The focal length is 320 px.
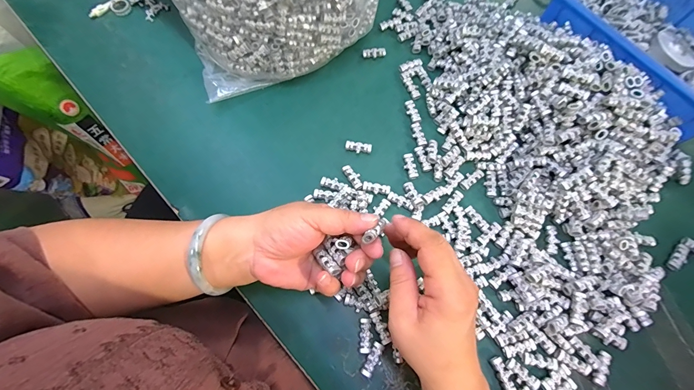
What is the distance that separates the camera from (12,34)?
0.587 m

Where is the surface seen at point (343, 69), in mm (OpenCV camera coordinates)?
(-4, -164, 412)

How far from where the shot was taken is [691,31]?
410mm

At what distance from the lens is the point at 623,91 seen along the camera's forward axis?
12.75 inches

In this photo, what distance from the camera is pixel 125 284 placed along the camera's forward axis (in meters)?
0.246

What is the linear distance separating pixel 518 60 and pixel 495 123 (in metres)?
0.078

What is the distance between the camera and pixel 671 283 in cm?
33.1

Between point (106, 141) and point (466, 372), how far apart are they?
0.759m

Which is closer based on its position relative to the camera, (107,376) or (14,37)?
(107,376)

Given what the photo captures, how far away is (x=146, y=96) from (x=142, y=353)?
0.993ft

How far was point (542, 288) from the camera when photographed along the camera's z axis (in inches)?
12.16

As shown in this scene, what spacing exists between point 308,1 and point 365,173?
188 millimetres

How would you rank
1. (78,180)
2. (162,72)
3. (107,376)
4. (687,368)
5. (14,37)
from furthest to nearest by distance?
(78,180)
(14,37)
(162,72)
(687,368)
(107,376)

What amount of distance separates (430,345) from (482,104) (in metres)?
0.276

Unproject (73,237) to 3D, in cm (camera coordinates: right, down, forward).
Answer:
(-21.7, 3.4, 25.1)

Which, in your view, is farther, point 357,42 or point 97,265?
point 357,42

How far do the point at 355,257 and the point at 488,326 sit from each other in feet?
0.508

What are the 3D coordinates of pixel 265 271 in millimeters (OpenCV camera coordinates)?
(-66, 61, 254)

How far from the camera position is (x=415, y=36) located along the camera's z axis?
424mm

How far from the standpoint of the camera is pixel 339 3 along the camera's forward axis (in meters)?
0.340

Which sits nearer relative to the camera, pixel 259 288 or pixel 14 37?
pixel 259 288

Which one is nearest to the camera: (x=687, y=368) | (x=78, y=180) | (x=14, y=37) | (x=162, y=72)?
(x=687, y=368)

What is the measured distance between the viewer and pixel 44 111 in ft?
1.840
